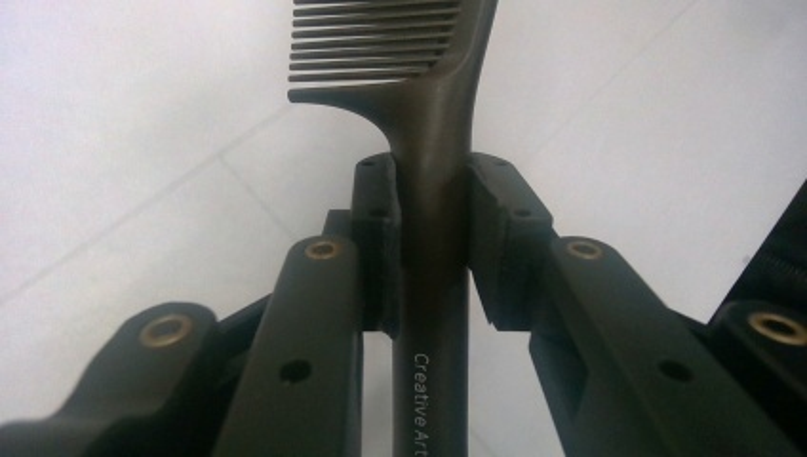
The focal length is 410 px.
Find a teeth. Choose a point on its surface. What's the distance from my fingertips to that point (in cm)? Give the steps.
Where the fingertips would meet: at (421, 210), depth ≈ 10.8 cm
Teeth: at (366, 40), depth ≈ 9.2 cm
Ahead = object depth - fingertip depth = 9.2 - 10.8 = -1.6 cm
Right of the fingertips ≈ -1.3 cm
Down from the fingertips ≈ -3.7 cm
Total distance = √(ahead² + right² + down²) = √((-1.6)² + (-1.3)² + (-3.7)²) = 4.2 cm
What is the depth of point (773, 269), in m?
0.198
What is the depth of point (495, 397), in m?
0.162
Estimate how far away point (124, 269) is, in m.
0.157
